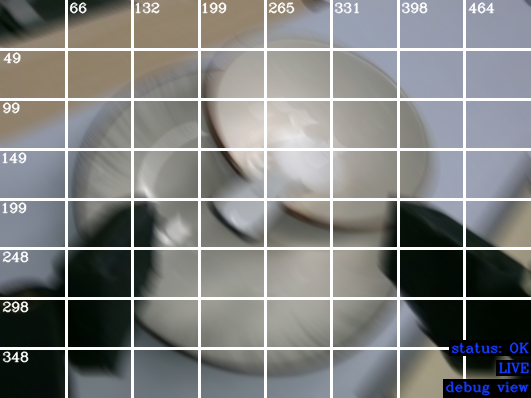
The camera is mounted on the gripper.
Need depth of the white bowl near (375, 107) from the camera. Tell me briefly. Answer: 8.1 inches.
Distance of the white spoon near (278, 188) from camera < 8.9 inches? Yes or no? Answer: yes
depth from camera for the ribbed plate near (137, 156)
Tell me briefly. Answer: Depth: 7.9 inches.
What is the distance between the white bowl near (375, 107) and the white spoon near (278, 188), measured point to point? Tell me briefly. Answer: They're about 4.1 inches apart.
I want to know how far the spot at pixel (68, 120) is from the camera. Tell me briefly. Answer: Depth: 8.4 inches.
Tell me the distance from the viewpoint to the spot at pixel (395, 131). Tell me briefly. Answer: About 7.8 inches from the camera.
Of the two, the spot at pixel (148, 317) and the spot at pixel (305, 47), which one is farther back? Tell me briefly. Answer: Probably the spot at pixel (305, 47).
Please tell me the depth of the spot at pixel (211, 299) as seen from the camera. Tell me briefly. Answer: 7.2 inches.
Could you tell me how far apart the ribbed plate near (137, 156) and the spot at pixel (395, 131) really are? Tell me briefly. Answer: Somewhere around 5.6 inches.
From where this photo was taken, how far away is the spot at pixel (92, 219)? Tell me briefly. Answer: That's 6.5 inches.
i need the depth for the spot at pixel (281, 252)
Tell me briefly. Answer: 8.2 inches from the camera.
